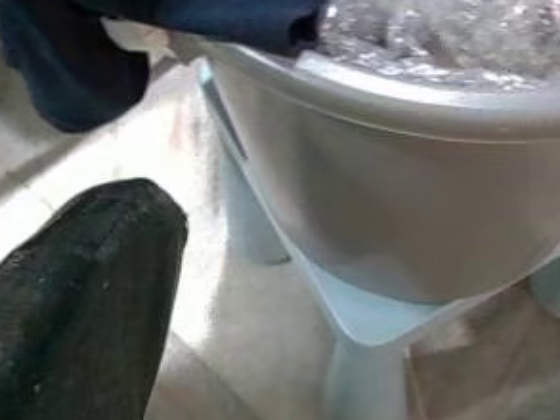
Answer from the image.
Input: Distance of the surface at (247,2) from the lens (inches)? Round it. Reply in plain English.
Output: 10 in or so.
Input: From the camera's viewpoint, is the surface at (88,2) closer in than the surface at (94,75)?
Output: Yes
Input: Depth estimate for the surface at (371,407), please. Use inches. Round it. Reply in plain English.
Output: 26 in.
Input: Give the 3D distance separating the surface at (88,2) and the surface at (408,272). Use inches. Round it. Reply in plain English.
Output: Somewhere around 10 in.
